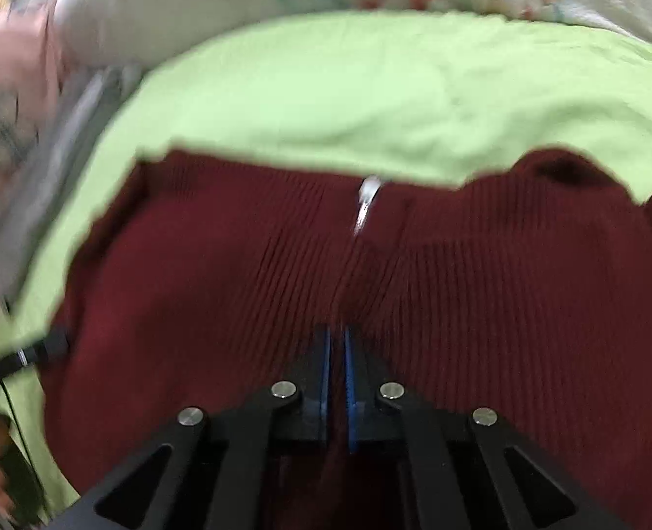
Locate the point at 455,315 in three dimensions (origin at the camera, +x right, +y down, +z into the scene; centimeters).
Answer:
(4.8, 1.9, 10.3)

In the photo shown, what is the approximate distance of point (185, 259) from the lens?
14.4cm

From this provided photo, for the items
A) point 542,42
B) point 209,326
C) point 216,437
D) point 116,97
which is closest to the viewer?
point 216,437

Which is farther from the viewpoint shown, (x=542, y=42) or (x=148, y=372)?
(x=542, y=42)

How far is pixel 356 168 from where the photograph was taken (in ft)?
0.588

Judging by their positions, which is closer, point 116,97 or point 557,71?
point 557,71

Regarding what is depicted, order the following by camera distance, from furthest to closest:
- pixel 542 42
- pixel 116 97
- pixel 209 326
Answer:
pixel 116 97, pixel 542 42, pixel 209 326

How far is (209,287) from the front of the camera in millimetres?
133

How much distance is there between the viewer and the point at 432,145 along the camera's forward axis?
16.5 cm

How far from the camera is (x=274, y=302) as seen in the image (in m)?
0.124

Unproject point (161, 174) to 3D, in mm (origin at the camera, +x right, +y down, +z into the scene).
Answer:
(-117, -64, 184)

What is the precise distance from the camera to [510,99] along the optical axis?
0.479 feet

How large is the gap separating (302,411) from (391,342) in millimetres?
46

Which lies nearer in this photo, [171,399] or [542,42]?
[171,399]

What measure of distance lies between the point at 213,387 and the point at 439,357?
0.292ft

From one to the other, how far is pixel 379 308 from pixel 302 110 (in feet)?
0.549

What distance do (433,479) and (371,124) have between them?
0.192 meters

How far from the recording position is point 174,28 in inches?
11.92

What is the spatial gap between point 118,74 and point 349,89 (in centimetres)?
44.0

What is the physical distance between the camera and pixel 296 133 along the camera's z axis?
0.659 feet

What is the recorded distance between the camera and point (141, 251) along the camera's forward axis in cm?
15.8

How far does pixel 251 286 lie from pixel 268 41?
293 millimetres

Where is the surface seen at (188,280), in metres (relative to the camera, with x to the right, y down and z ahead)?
(-0.067, 0.008, 0.136)
